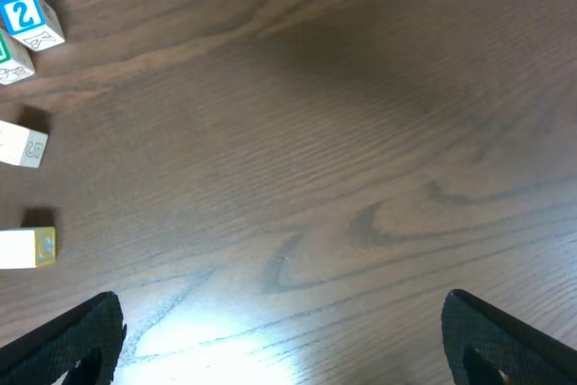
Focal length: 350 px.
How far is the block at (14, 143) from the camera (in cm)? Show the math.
Actual size ≈ 3.0 cm
Endpoints: (8, 163), (20, 126)
Apparent size = √((20 − 8)² + (163 − 126)²) = 39 px
Distance from the camera = focal length × actual size / apparent size = 350 × 3.0 / 39 = 26.9 cm
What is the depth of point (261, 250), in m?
0.31
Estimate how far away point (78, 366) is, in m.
0.08
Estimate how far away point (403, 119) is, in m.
0.32
